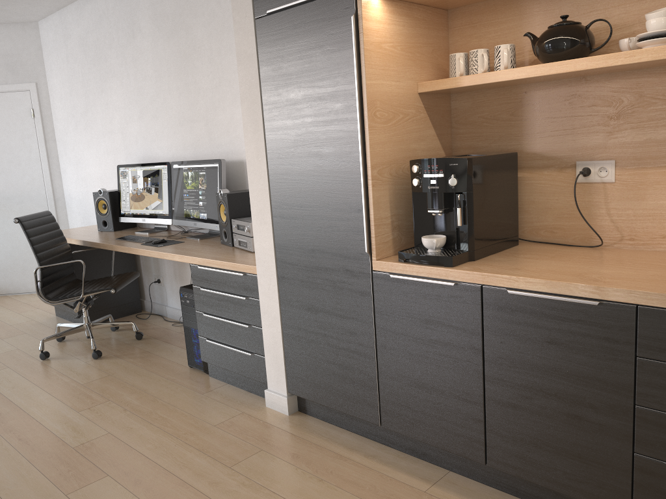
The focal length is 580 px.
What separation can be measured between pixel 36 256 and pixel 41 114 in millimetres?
2537

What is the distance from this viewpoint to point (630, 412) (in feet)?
5.69

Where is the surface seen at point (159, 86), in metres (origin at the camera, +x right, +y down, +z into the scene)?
(-1.30, -1.22, 4.31)

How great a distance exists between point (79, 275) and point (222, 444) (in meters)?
2.59

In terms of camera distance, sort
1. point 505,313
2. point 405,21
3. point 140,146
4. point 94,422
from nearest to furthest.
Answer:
point 505,313 < point 405,21 < point 94,422 < point 140,146

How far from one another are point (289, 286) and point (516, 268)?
43.7 inches

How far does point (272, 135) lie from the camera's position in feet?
8.63

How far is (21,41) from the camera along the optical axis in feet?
18.5

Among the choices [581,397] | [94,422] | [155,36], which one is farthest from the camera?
[155,36]

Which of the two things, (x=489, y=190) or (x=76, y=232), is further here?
(x=76, y=232)

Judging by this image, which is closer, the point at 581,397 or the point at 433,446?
the point at 581,397

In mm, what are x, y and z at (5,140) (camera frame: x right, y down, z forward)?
(-3294, -1102, 5802)

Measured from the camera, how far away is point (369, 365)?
246 centimetres

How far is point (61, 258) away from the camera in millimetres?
4166

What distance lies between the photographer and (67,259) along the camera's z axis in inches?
168

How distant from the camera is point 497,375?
203 centimetres

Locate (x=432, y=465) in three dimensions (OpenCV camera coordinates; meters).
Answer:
(0.41, 0.89, 2.37)

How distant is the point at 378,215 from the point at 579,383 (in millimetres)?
958

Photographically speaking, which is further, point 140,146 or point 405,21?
point 140,146

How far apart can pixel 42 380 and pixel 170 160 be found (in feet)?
5.87

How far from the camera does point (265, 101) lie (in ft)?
8.62

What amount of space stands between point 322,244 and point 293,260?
0.22 metres

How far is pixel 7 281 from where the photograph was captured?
6.06 m
